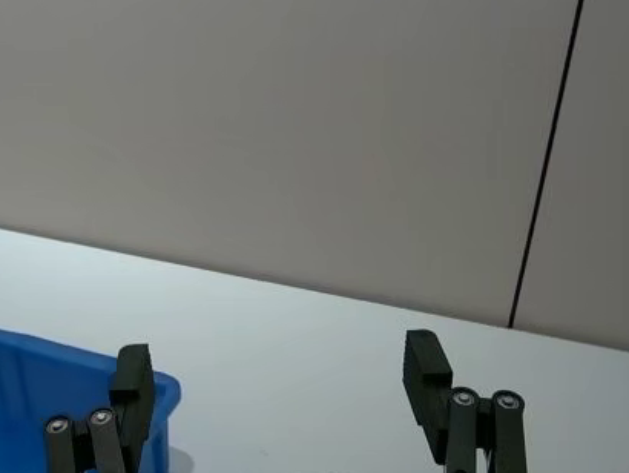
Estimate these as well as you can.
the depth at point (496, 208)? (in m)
Estimated at 0.56 metres.
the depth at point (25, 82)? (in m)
Estimated at 0.60 metres.
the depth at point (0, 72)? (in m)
Estimated at 0.60 metres.
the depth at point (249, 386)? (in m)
Estimated at 0.50 metres.
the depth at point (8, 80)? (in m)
Estimated at 0.61 metres.
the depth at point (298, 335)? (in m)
Estimated at 0.56 metres.
